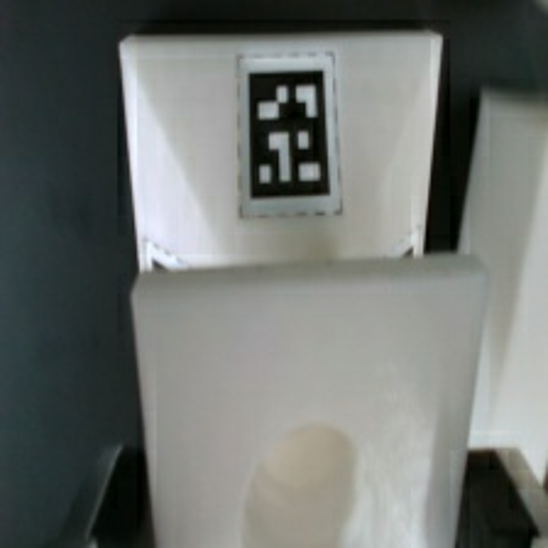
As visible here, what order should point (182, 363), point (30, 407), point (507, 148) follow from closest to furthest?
point (182, 363) → point (507, 148) → point (30, 407)

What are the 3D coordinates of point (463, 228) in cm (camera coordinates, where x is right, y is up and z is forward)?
(6.1, 0.8, 12.8)

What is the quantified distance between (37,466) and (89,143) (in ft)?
0.232

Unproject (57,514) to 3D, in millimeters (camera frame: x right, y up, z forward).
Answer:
(-81, -51, 142)

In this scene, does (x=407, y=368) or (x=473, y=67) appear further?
(x=473, y=67)

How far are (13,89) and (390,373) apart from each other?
11.0cm

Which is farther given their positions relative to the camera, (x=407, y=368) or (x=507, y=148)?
(x=507, y=148)

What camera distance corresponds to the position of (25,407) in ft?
0.431

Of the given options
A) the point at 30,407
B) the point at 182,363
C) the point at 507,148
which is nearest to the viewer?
the point at 182,363

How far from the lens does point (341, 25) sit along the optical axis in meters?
0.112

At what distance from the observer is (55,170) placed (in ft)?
0.376

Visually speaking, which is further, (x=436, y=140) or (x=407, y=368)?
(x=436, y=140)

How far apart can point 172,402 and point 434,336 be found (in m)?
0.056

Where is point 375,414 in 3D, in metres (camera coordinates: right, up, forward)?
(0.021, -0.018, 0.085)

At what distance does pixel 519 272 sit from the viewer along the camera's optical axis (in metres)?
0.102

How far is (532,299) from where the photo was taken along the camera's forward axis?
0.102 metres

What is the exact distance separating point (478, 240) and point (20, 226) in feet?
0.458

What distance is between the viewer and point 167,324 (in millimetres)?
78

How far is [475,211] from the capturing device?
121 mm

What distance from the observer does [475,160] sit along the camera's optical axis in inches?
4.83

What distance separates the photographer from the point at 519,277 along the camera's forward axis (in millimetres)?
102

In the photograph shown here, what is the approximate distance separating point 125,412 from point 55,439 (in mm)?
25
